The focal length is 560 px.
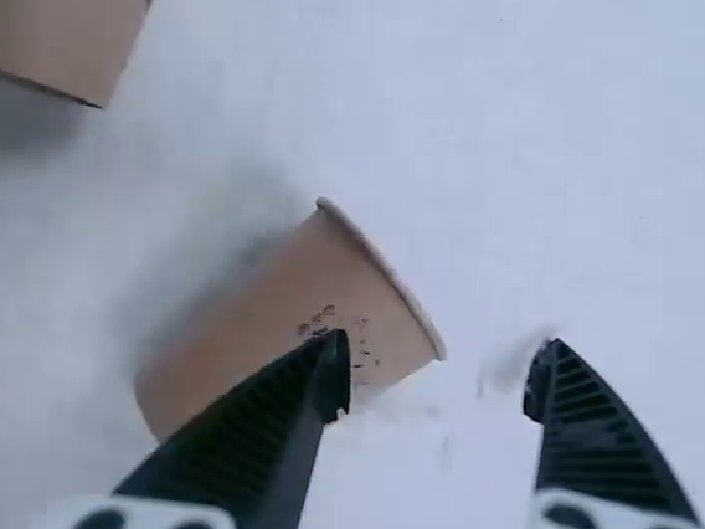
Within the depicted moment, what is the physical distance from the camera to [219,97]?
0.218 metres

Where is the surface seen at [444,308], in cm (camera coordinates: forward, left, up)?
(24.7, -4.1, -2.0)

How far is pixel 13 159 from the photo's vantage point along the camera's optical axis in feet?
0.659

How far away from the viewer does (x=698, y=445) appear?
0.957ft

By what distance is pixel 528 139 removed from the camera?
0.254 m

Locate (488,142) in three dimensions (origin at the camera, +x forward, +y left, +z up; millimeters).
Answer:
(249, -61, 55)

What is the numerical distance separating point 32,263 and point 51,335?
1.05 inches

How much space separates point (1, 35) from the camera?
0.156m

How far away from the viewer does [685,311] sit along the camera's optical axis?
284 mm

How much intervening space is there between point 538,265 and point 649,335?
0.248ft

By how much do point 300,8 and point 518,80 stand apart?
0.334 feet

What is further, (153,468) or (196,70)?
(196,70)

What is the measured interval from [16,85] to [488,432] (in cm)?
23.4

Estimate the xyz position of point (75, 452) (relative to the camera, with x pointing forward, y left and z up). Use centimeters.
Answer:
(21.3, 10.2, -7.0)

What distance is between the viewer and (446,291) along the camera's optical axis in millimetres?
247

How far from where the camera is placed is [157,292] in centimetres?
21.7

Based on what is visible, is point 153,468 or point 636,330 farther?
point 636,330

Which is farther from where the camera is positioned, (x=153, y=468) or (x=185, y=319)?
(x=185, y=319)

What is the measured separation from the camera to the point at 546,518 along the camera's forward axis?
76mm

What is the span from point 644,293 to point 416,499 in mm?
151

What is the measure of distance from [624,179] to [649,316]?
0.230 ft
